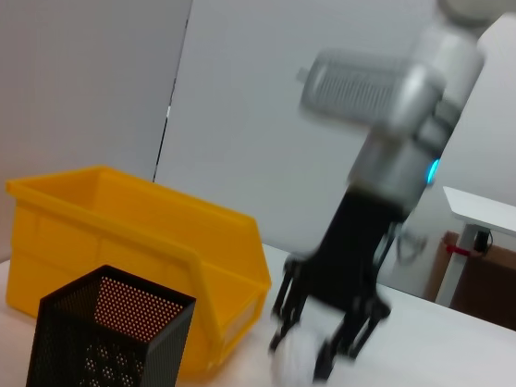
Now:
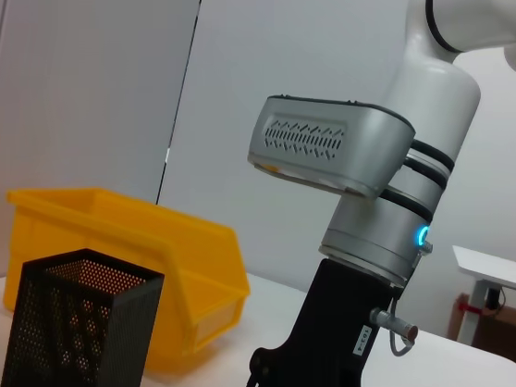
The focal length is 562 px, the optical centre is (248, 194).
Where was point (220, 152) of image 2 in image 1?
[226, 111]
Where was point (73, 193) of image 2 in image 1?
[77, 176]
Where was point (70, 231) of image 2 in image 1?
[81, 231]
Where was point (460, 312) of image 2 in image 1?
[448, 253]
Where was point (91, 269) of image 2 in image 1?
[111, 288]
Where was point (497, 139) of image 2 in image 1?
[494, 77]
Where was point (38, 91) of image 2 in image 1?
[32, 58]
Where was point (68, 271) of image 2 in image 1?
[88, 294]
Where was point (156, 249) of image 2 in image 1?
[180, 257]
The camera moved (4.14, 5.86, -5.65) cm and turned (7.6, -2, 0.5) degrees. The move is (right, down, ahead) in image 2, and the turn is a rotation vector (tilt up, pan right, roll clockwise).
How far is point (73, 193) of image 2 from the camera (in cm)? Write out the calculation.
In image 1: (77, 176)
Lens distortion: small
With the camera's turn undone = (77, 176) rotated by (-7.6, 2, -0.5) degrees = (98, 252)
Parallax in y = 252 - 193 = 59 px
Pixels from centre = 252 - 194 = 58 px
Depth = (focal length × move down - pixels from centre × move ahead) / parallax = (562 × 5.86 - 58 × (-5.65)) / 59 = (3293.32 - (-327.7)) / 59 = 3621.02 / 59 = 61.4 cm
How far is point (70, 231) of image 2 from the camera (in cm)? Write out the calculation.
In image 1: (81, 231)
Lens distortion: small
With the camera's turn undone = (81, 231) rotated by (-7.6, 2, -0.5) degrees = (100, 308)
Parallax in y = 308 - 231 = 77 px
Pixels from centre = 308 - 194 = 114 px
Depth = (focal length × move down - pixels from centre × move ahead) / parallax = (562 × 5.86 - 114 × (-5.65)) / 77 = (3293.32 - (-644.1)) / 77 = 3937.42 / 77 = 51.1 cm
